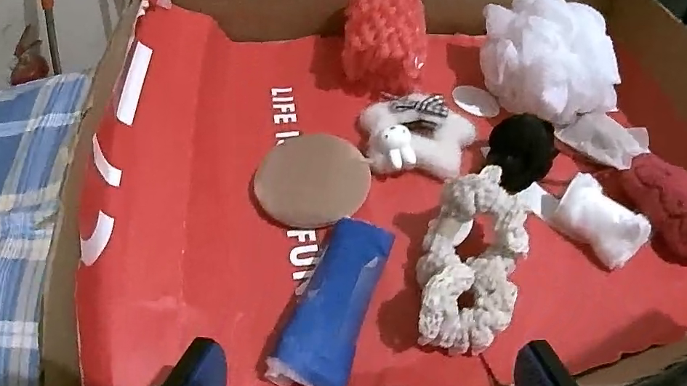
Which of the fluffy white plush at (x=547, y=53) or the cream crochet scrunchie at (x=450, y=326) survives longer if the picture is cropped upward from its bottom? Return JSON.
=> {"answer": "the fluffy white plush"}
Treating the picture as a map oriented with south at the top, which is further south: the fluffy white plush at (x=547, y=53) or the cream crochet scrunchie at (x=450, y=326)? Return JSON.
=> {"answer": "the fluffy white plush"}
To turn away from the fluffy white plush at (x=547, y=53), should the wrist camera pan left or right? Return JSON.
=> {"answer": "left"}
